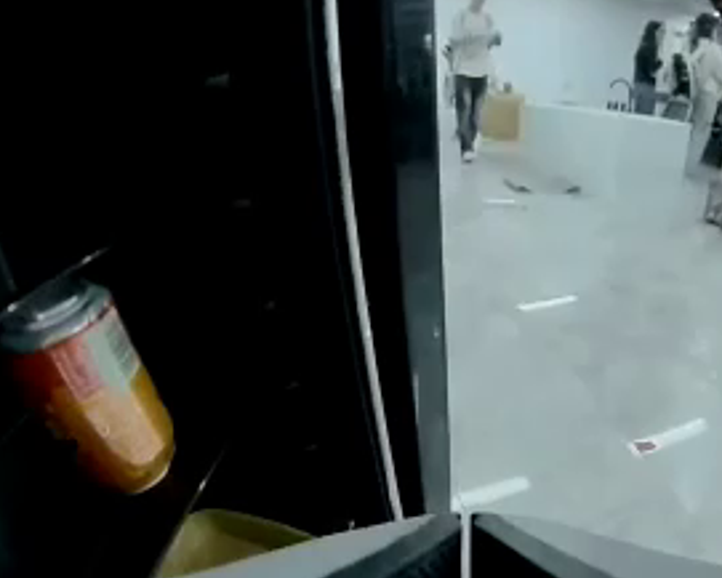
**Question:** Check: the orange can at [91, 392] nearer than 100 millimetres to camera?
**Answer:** Nope

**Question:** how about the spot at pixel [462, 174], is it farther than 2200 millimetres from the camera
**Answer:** Yep

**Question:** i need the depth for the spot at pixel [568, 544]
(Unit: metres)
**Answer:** It's roughly 0.075 metres from the lens.

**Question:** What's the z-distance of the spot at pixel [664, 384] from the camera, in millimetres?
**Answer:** Roughly 813 millimetres.

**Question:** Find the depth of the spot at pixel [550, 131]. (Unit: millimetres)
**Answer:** It's 2765 millimetres away.

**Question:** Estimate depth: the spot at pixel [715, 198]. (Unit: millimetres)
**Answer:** It's about 1781 millimetres away.

